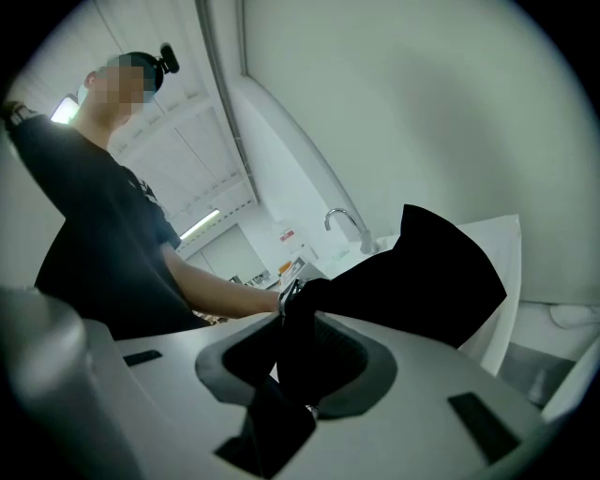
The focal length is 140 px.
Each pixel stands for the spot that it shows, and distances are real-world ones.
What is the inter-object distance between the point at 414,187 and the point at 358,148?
29.6cm

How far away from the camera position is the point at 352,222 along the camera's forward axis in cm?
57.1

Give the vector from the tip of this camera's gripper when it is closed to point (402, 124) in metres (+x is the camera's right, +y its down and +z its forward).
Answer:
(0.344, -0.437, 0.218)

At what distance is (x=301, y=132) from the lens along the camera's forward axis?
0.789 metres

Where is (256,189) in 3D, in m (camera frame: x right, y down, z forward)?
(-1.134, -1.316, 3.450)

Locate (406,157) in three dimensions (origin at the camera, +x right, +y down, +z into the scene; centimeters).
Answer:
(37.6, -29.7, 38.9)

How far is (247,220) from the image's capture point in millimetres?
3975

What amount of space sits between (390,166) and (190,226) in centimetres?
372.2

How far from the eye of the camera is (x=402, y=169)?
431 millimetres

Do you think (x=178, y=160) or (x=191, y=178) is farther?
(x=191, y=178)

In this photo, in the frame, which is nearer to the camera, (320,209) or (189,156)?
(320,209)

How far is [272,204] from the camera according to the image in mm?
2529

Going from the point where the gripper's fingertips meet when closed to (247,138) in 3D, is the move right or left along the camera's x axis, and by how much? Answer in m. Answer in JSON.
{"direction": "left", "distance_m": 0.625}

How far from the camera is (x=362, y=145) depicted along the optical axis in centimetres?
51.9

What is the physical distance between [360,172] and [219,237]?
4.178 meters

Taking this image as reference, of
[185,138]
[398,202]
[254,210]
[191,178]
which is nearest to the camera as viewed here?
[398,202]

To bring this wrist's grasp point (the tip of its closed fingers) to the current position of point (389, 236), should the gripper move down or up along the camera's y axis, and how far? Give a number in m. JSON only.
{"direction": "up", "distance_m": 0.069}

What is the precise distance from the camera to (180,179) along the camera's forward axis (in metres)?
1.767

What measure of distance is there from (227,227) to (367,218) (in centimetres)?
400.3

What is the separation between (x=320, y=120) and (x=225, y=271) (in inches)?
168.34

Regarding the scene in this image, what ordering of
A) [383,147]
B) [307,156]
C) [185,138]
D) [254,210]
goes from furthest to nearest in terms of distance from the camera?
1. [254,210]
2. [185,138]
3. [307,156]
4. [383,147]

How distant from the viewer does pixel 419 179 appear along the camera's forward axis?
39.4 cm

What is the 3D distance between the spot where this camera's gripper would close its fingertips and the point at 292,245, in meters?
1.648

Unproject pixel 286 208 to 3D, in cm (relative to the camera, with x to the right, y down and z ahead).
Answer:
(-17.6, -40.6, 175.4)

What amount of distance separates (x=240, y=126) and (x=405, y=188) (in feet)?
5.976

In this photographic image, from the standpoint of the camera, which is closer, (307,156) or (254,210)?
(307,156)

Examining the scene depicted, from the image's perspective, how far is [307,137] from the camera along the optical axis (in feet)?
2.601
